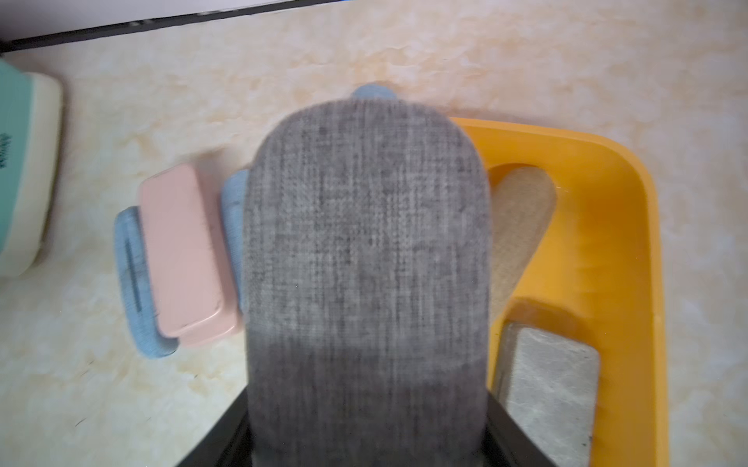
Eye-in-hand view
Question: To set a cup down right next to the yellow tub near (588, 292), which side of the image should it go on, left or right?
Answer: right

Question: If the photo were flipped horizontally, which side would the yellow tub near (588, 292) be on, right or left?
Answer: left

